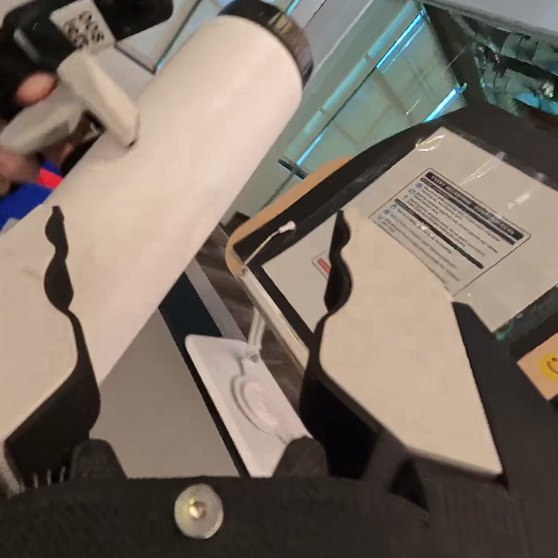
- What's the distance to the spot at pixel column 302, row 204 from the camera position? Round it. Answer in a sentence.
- The depth of the spot at pixel column 302, row 204 is 0.55 m.
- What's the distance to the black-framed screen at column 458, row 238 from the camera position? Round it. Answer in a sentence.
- The depth of the black-framed screen at column 458, row 238 is 0.47 m.
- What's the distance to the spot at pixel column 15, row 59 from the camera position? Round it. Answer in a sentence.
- The depth of the spot at pixel column 15, row 59 is 0.17 m.
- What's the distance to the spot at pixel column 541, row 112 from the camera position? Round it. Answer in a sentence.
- The depth of the spot at pixel column 541, row 112 is 4.78 m.
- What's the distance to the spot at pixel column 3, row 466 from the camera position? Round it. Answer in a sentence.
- The depth of the spot at pixel column 3, row 466 is 0.06 m.
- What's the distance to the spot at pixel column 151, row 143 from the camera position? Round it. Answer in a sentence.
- The depth of the spot at pixel column 151, row 143 is 0.16 m.
